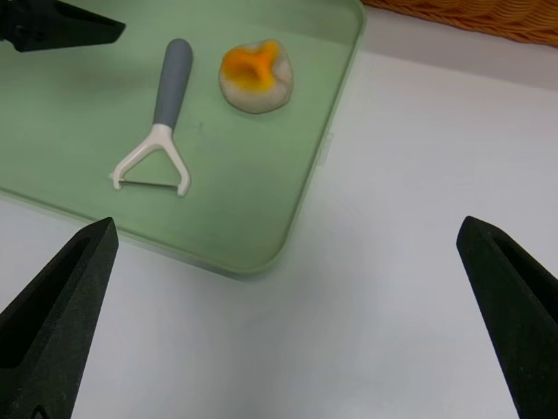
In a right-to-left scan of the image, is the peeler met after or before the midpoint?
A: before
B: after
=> B
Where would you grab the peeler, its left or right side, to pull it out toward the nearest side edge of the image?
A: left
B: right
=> A
